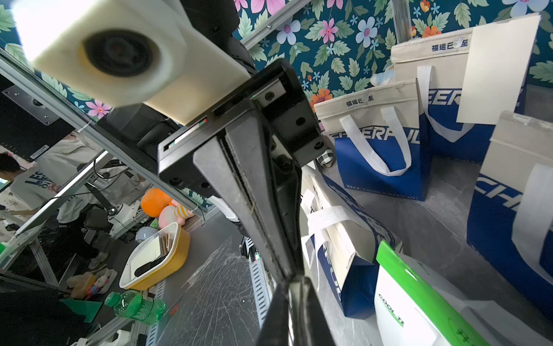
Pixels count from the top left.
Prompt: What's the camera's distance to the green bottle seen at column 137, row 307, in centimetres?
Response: 62.7 centimetres.

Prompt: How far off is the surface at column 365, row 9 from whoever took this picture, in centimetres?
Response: 69.1 centimetres.

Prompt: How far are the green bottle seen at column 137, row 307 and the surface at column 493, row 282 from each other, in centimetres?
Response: 82.6 centimetres.

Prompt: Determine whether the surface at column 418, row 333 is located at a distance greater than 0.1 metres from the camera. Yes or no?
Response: Yes.

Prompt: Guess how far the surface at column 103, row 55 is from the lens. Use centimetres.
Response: 7.2 centimetres.

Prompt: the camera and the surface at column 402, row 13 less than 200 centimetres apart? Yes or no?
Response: Yes.

